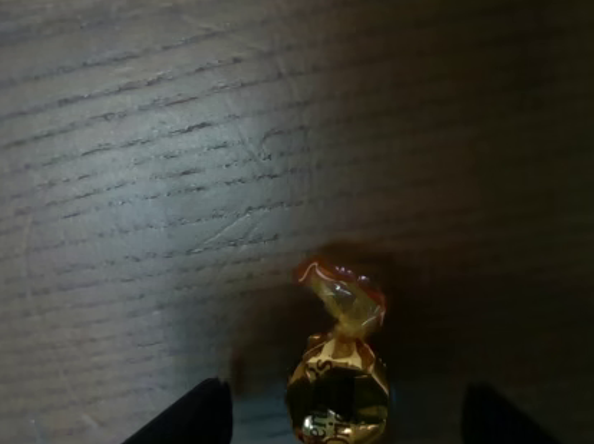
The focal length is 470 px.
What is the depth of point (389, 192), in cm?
9.6
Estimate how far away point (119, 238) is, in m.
0.096
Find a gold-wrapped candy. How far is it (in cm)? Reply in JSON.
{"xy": [337, 393], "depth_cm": 8.9}
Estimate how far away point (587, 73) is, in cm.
9.2
